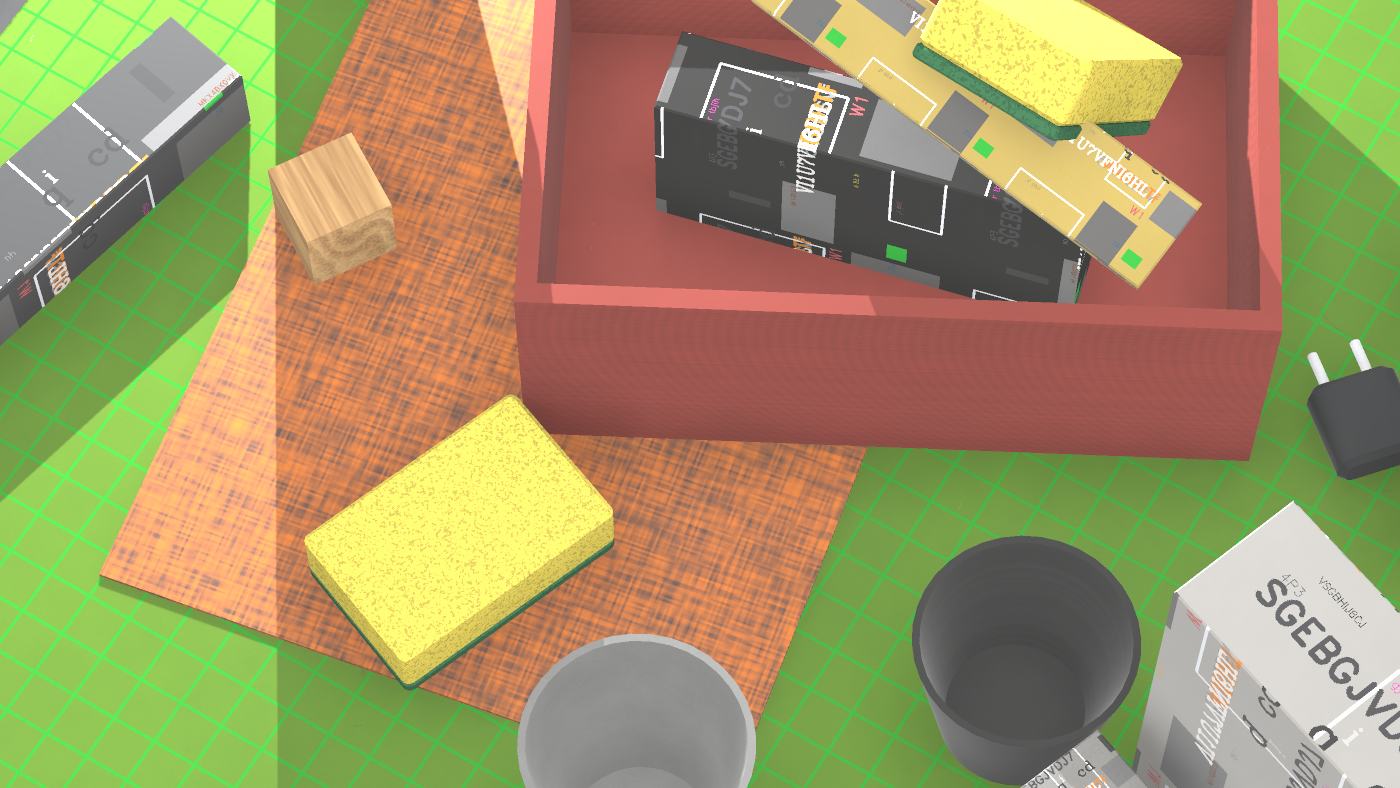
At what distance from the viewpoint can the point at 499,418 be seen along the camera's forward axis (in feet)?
5.939

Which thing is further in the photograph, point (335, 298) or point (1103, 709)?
point (335, 298)

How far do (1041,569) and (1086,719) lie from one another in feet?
0.229

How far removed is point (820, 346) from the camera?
176.0cm

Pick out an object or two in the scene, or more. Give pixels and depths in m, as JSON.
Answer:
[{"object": "charger", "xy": [1357, 416], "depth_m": 1.828}, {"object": "cube", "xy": [333, 208], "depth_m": 1.847}]

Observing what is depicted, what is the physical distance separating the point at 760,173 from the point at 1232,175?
0.665 feet

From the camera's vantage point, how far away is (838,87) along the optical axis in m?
1.810

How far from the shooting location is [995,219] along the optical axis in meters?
1.801

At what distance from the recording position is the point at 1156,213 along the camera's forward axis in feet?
5.711

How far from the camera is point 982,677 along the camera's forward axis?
1794 mm

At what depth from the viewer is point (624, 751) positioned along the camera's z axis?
176.4cm

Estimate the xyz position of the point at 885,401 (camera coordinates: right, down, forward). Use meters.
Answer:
(0.075, 0.003, 1.803)

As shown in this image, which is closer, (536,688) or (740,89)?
(536,688)

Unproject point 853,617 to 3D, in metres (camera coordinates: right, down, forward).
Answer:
(0.063, 0.091, 1.810)

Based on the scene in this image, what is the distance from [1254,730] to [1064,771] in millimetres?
105

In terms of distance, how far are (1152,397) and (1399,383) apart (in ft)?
0.386

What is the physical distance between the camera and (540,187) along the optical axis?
1.759m
